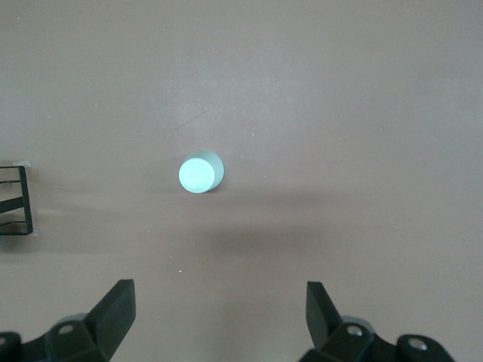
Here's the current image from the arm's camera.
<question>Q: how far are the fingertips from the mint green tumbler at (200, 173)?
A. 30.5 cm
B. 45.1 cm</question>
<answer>A.</answer>
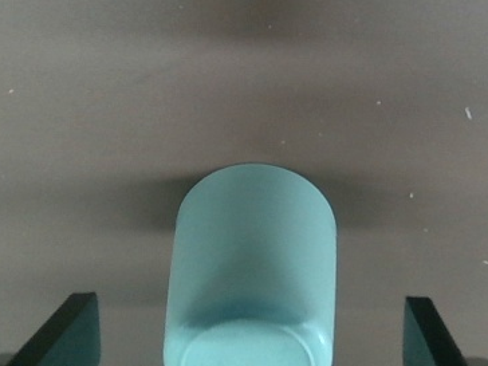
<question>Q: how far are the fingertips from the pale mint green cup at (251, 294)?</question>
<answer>0.5 cm</answer>
